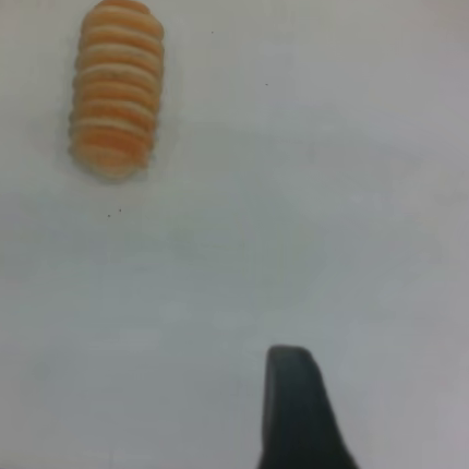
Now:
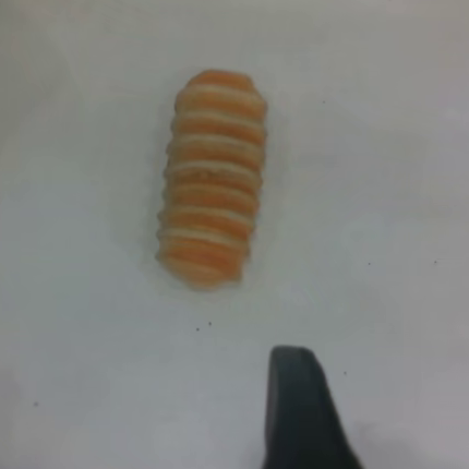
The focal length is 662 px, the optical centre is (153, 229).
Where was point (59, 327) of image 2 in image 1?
out of view
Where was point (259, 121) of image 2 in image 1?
[157, 38]
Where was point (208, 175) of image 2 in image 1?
[113, 75]
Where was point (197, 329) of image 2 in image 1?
[108, 217]
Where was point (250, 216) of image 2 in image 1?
[152, 112]
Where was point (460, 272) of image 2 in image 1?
[333, 161]
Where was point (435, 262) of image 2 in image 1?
[312, 154]
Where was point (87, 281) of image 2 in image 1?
[4, 182]
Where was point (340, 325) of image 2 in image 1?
[235, 207]
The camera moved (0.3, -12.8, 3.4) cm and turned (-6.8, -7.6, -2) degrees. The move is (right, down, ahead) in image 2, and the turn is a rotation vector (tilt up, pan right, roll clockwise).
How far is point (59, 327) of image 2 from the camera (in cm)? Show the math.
Match in image 1: out of view, so can't triangulate
Estimated depth ≈ 43.4 cm
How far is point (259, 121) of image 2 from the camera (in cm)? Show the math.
Match in image 1: (157, 38)
Lens distortion: small
With the camera's turn undone = (157, 38) rotated by (6.8, 7.6, 2) degrees = (256, -51)
Shift in y = -51 − 121 = -172 px
Pixels from centre = -51 − 229 = -280 px
Depth = (focal length × move down − pixels from centre × move ahead) / shift = (662 × (-12.8) − (-280) × 3.4) / (-172) = (-8473.6 − (-952)) / (-172) = -7521.6 / (-172) = 43.7 cm
